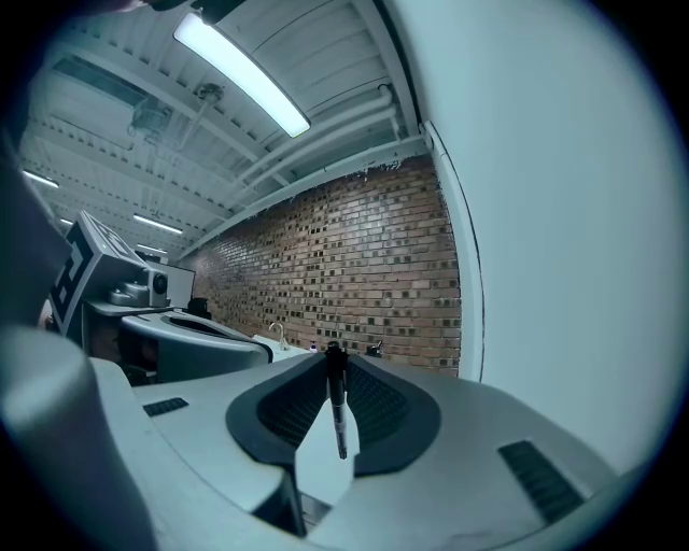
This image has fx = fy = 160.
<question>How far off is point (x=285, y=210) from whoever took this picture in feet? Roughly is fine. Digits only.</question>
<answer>6</answer>
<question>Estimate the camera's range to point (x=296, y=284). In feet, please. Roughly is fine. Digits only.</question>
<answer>5</answer>
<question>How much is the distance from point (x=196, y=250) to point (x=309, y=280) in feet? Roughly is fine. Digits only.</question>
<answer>15</answer>
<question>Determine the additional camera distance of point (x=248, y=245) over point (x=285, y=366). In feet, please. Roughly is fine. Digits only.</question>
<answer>7</answer>
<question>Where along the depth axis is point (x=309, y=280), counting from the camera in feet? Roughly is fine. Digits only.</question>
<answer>5</answer>
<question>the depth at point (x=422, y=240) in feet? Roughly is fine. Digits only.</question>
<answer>3</answer>
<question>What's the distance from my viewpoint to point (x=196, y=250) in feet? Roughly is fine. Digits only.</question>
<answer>12</answer>
